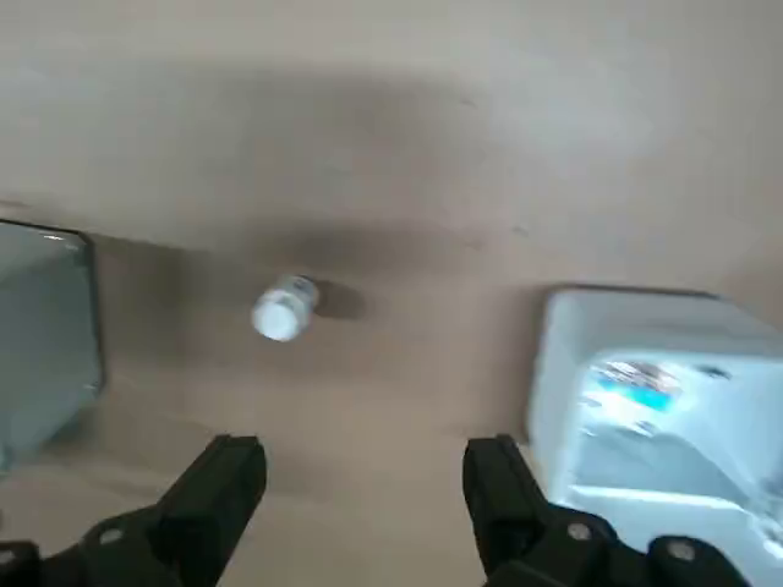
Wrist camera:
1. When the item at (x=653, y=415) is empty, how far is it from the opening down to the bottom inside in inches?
5 inches
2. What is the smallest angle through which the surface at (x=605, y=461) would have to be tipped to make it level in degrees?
82 deg
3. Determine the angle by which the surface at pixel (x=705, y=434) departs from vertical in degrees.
1 deg
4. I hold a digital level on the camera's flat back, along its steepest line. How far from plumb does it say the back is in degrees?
68 deg
